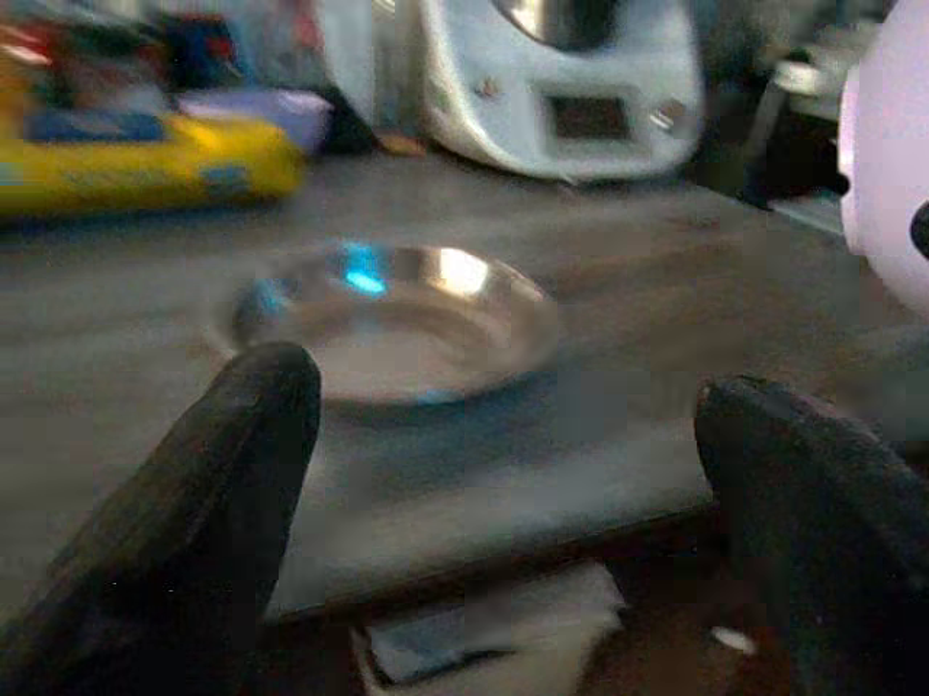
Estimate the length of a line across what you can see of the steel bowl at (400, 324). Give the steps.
Real size ≈ 15.0 cm
Edges: (220, 318), (556, 331)
Size in pixels = √((556 - 220)² + (331 - 318)²) = 336 px
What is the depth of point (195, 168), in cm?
42.0
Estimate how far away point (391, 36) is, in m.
0.691
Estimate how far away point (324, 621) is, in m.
0.175
